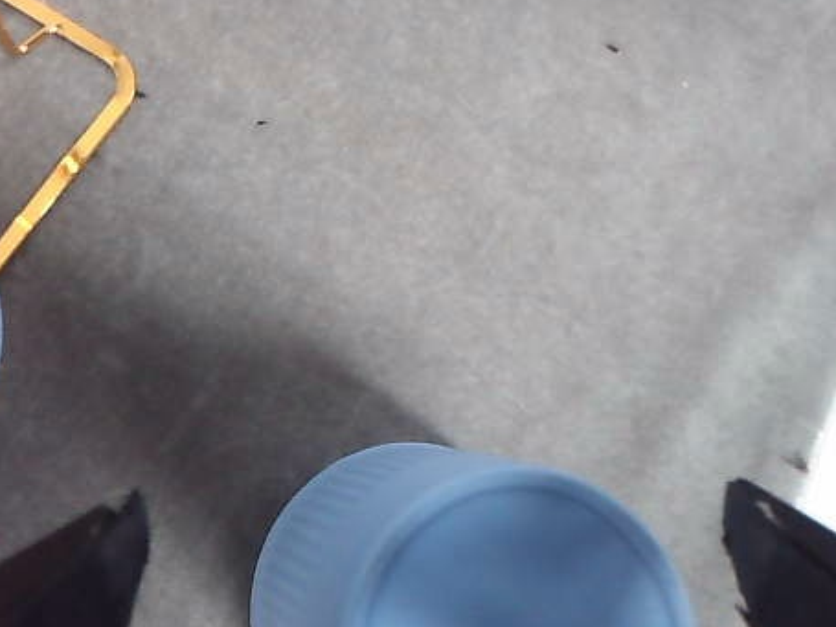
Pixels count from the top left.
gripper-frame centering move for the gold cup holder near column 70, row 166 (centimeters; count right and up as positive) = [-11.4, 2.2]
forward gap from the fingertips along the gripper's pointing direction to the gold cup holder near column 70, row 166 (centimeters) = 15.2
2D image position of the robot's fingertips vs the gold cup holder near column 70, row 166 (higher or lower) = lower
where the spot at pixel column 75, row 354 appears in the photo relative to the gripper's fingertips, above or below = above
